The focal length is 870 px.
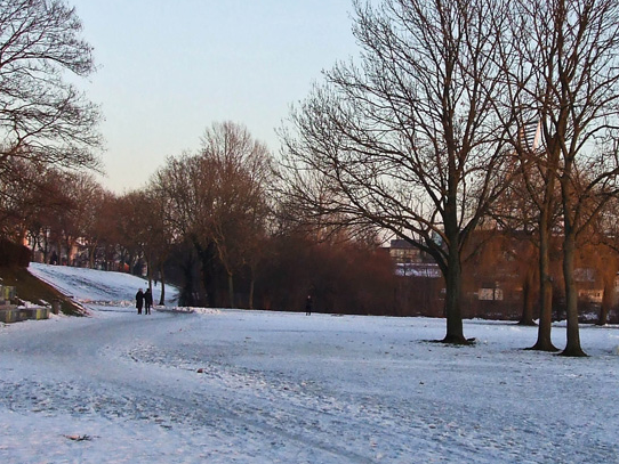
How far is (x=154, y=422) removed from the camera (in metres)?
11.0

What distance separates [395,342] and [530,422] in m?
19.6

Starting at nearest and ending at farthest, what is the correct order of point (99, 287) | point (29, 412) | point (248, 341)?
point (29, 412) < point (248, 341) < point (99, 287)

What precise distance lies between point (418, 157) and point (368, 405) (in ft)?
55.2

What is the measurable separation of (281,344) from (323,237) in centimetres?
469

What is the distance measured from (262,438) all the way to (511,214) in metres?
22.2

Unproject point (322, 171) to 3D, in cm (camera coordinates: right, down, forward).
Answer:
(46, -202, 2932)

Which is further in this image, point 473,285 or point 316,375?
point 473,285

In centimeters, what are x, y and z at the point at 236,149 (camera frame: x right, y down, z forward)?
(-563, -643, 6904)

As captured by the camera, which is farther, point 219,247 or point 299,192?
point 219,247

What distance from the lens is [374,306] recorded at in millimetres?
75055

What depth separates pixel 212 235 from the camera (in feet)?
221

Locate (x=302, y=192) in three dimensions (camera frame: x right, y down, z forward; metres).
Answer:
(-0.23, -1.35, 29.77)

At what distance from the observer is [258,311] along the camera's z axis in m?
62.3

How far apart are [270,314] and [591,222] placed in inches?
1305

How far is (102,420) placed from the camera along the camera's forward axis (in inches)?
431

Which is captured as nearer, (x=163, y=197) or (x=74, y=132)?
(x=74, y=132)

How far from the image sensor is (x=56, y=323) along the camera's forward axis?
36719 millimetres

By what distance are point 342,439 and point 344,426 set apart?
92 centimetres

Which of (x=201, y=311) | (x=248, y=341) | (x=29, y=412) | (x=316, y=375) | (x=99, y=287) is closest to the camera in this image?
(x=29, y=412)

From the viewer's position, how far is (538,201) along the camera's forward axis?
27448 millimetres

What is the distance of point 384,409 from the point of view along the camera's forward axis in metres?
12.7

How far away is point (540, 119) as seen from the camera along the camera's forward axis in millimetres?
26495
